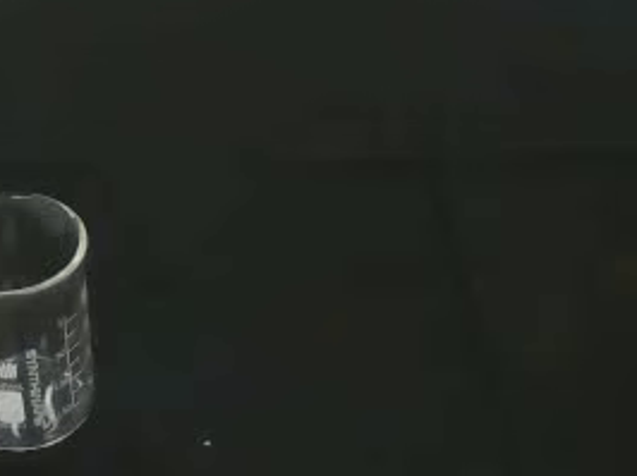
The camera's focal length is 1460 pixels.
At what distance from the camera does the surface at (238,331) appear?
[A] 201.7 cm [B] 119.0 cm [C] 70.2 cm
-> C
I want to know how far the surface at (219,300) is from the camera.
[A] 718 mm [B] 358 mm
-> A
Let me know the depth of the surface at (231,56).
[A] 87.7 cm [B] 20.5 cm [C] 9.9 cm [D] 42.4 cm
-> A
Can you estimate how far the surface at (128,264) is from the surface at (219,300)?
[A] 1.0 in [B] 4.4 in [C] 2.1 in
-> C
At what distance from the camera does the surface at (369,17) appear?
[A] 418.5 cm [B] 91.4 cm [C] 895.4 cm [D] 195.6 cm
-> B
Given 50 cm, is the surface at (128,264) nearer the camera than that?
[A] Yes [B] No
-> B
